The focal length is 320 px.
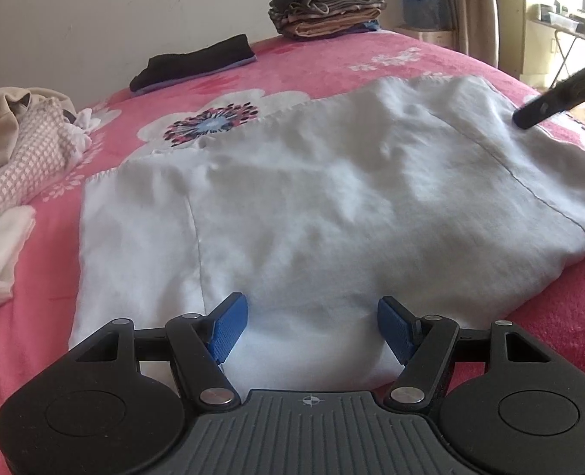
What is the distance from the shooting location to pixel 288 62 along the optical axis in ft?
1.81

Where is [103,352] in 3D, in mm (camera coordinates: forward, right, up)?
(81, -57, -35)

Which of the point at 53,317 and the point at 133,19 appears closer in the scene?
the point at 53,317

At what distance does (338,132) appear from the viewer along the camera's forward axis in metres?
0.28

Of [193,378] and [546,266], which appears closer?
[193,378]

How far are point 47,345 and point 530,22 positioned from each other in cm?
209.1

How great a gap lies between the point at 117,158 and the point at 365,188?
0.34 m

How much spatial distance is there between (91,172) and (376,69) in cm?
42.5

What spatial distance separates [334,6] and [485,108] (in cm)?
54.4

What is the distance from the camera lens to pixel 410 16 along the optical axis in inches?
50.92

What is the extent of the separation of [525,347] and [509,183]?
6.45 inches

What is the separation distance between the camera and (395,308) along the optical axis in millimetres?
118

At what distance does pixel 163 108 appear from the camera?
497 mm

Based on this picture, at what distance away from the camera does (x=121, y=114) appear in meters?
0.54

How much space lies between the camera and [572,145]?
188 millimetres

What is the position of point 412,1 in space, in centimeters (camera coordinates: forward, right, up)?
(121.4, 58.4, 117.8)

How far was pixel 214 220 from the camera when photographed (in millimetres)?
221

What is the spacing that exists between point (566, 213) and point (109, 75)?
177.5cm

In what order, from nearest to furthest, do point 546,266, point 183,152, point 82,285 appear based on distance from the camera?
point 546,266 < point 82,285 < point 183,152

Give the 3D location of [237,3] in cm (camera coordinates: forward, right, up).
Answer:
(123.1, -27.7, 111.0)

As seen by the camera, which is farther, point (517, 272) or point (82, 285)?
point (82, 285)

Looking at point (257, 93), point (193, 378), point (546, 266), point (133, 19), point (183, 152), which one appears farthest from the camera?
point (133, 19)

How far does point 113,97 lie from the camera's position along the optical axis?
2.302ft
